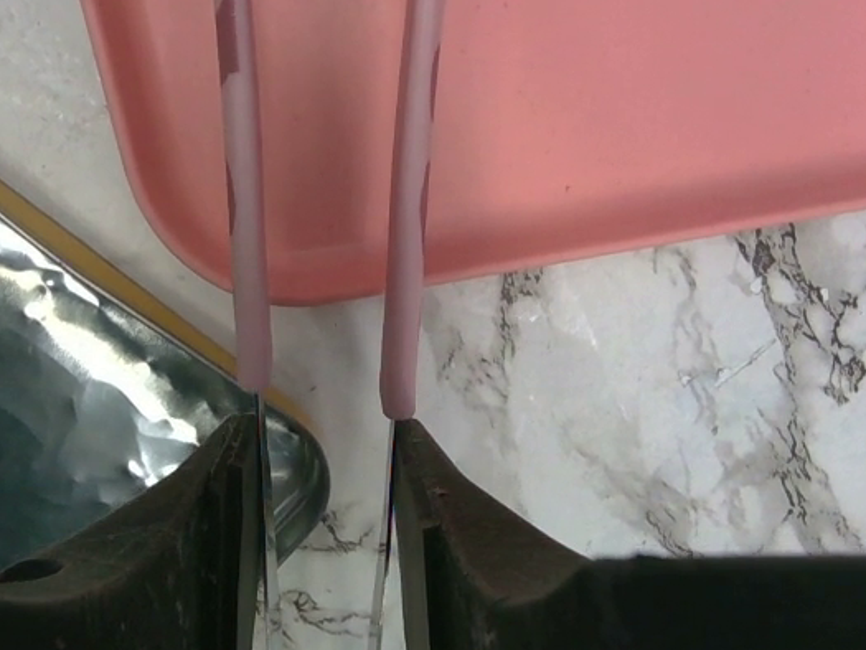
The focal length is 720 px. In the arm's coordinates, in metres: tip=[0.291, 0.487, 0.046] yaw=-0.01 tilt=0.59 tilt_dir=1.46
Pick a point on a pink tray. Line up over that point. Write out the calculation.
Pink tray: at (701, 86)
Spot straight below the gripper: (326, 388)
Gap right in the picture ≈ 0.081 m
Gap up in the picture ≈ 0.068 m
Picture right, in the arm's axes = (cos(yaw), sin(yaw)) = (cos(-0.01), sin(-0.01)) = (1.000, -0.010)
Picture up, in the arm's axes = (-sin(yaw), cos(yaw)) = (0.010, 1.000)
Move = gap right * picture right + gap up * picture up = 0.081 * (1.000, -0.010) + 0.068 * (0.010, 1.000) = (0.082, 0.067) m
Goal = tip + move = (0.291, 0.487) + (0.082, 0.067) = (0.373, 0.554) m
Length of the move = sqrt(0.082^2 + 0.067^2) = 0.106 m
Lined up already (within 0.02 m)? 0.106 >= 0.02, so no
